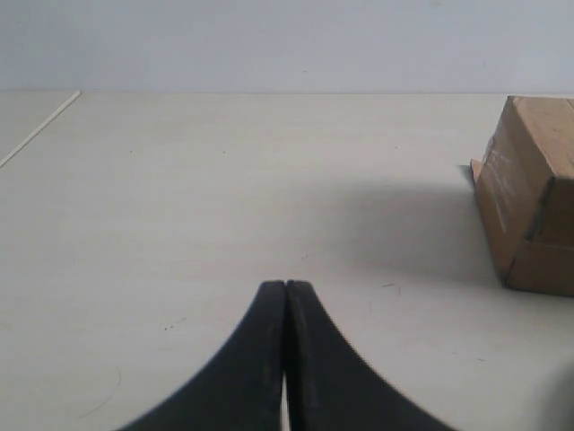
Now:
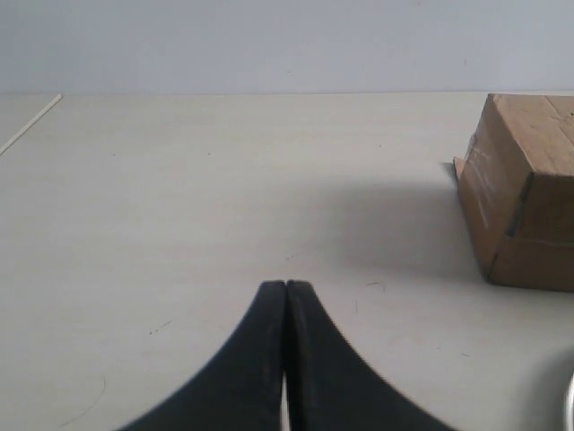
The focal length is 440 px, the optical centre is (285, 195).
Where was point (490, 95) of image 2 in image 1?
[509, 97]
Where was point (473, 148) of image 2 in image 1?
[492, 151]
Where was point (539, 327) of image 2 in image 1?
[557, 333]
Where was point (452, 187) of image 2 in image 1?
[469, 190]
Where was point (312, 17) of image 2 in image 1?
[329, 17]
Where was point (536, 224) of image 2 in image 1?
[556, 229]
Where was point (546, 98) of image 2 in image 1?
[568, 101]
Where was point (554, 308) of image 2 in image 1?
[573, 315]
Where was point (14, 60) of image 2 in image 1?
[34, 57]
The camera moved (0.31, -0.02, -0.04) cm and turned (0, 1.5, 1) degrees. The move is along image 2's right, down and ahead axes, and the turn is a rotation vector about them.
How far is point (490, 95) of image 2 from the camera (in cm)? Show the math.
Same point in image 1: (509, 97)
Lens distortion: small
With the camera's turn undone = (509, 97) rotated by (0, -1.5, -1) degrees = (493, 95)
Disparity in x = 493 - 490 = 3 px, too small to triangulate
Depth ≈ 39.7 cm
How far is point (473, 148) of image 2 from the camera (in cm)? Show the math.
Same point in image 1: (492, 151)
Lens distortion: small
With the camera's turn undone = (492, 151) rotated by (0, -1.5, -1) degrees = (477, 148)
Disparity in x = 477 - 473 = 4 px, too small to triangulate
Depth ≈ 42.0 cm
